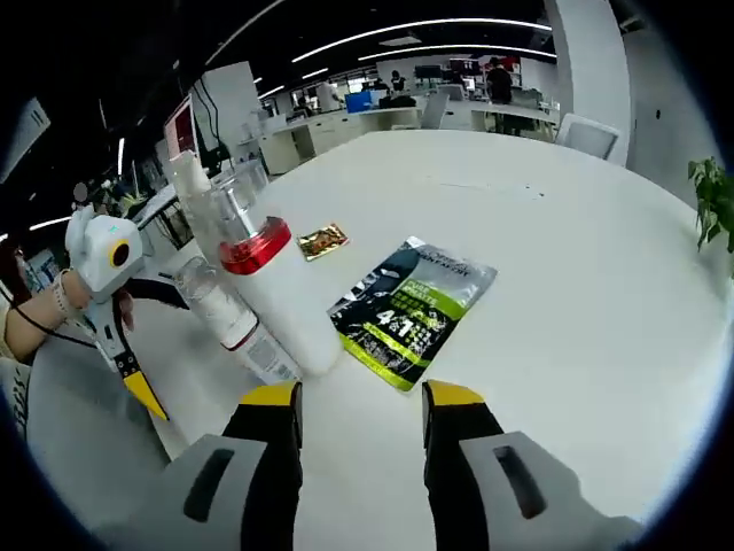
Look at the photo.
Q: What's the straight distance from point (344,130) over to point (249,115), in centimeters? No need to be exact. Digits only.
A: 189
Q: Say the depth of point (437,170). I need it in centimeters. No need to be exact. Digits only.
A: 47
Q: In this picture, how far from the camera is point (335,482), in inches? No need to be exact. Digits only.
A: 5
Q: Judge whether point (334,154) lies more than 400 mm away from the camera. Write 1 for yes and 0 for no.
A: 1
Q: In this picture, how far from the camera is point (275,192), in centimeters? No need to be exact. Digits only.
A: 58
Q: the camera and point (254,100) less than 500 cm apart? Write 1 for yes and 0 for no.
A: 1
